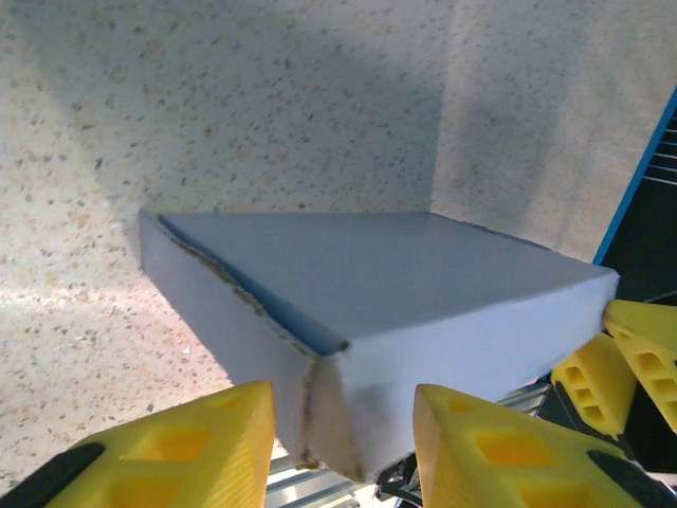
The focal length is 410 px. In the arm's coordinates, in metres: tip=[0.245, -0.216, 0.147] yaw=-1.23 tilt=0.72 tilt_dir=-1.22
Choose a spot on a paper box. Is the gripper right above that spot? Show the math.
Paper box: pixel (349, 309)
Where the gripper would land: (334, 396)
Offset right in the image ≈ 0.015 m
Offset up in the image ≈ 0.010 m
Image right, in the arm's axes = (cos(yaw), sin(yaw)) = (cos(-1.23), sin(-1.23)) = (0.334, -0.942)
Image up, in the arm's axes = (-sin(yaw), cos(yaw)) = (0.942, 0.334)
Move = offset right × image right + offset up × image up = 0.015 × (0.334, -0.942) + 0.010 × (0.942, 0.334) = (0.014, -0.011) m
Goal = tip + move = (0.245, -0.216) + (0.014, -0.011) = (0.259, -0.227) m
Distance to move = √(0.014² + (-0.011)²) = 0.018 m
Lined up (within 0.02 m)? 0.018 < 0.02, so yes
